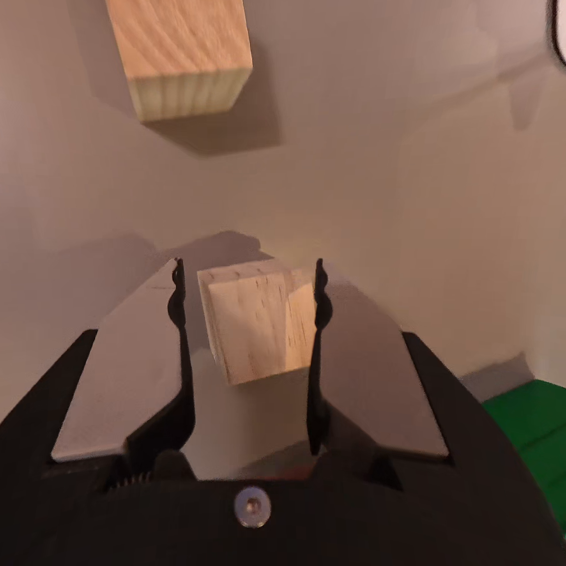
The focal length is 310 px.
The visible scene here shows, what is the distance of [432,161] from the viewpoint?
0.744 feet

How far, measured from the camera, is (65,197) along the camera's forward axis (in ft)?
0.498

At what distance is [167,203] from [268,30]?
0.358 ft

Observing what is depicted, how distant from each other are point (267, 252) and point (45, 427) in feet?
0.492

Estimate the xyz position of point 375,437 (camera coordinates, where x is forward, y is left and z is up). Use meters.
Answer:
(0.065, -0.018, -0.032)

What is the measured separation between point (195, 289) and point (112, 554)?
15.0 centimetres

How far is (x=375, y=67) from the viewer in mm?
201

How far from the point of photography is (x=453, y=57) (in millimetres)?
218

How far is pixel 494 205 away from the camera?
0.827ft

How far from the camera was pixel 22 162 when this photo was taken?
0.468 ft

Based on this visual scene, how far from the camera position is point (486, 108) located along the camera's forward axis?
0.769ft

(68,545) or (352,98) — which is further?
(352,98)

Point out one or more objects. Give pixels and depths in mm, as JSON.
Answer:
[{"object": "cube", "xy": [258, 321], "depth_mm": 138}]

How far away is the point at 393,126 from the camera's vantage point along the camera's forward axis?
0.212 m

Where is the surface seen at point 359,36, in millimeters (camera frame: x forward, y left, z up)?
(194, -43, 144)

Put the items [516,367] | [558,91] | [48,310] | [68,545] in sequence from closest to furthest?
[68,545]
[48,310]
[558,91]
[516,367]

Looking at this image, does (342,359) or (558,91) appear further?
(558,91)

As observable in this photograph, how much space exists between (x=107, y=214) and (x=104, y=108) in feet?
0.172
